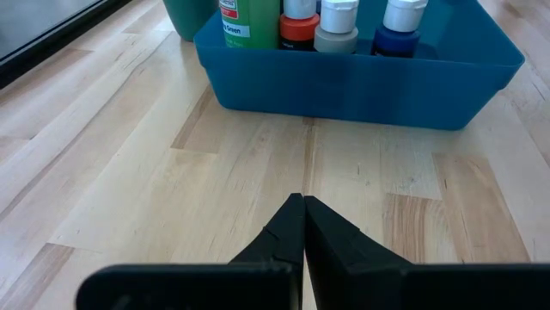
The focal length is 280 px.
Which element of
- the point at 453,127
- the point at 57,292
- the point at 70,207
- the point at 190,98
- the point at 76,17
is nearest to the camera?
the point at 57,292

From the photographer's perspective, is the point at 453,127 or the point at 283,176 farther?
the point at 453,127

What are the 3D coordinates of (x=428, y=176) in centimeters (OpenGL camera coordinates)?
(11.7, -1.5, -21.5)

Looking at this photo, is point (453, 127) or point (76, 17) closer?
point (453, 127)

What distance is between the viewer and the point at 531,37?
366mm

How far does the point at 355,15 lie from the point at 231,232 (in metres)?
0.177

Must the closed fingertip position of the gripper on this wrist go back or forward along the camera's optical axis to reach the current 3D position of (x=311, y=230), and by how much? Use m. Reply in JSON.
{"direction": "back", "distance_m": 0.024}

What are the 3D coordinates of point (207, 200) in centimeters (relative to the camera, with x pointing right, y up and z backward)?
(-5.2, -3.2, -20.6)

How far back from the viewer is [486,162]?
223mm

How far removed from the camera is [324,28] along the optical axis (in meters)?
0.208

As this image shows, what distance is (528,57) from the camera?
0.333 meters

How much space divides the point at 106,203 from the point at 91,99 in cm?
14.8

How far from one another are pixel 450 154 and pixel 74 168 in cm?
31.3

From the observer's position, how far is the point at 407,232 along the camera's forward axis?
0.184 m

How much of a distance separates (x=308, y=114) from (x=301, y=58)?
0.061 m

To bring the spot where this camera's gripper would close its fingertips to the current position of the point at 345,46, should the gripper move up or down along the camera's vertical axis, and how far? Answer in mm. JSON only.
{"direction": "up", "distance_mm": 103}

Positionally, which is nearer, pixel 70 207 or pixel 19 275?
pixel 19 275

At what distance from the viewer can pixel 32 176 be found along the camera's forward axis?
225mm

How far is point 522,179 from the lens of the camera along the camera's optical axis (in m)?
0.211

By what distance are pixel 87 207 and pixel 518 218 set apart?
30.6cm

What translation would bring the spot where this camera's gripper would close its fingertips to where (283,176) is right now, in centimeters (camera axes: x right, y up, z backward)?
(-0.6, 0.4, -10.9)

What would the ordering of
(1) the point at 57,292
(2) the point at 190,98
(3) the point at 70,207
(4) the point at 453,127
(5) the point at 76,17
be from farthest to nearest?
(5) the point at 76,17
(2) the point at 190,98
(4) the point at 453,127
(3) the point at 70,207
(1) the point at 57,292

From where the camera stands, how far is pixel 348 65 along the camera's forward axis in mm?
210

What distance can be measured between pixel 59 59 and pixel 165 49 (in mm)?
133

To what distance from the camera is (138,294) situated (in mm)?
36

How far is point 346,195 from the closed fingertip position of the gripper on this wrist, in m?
0.104

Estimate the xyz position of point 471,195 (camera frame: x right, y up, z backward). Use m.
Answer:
(0.142, -0.028, -0.202)
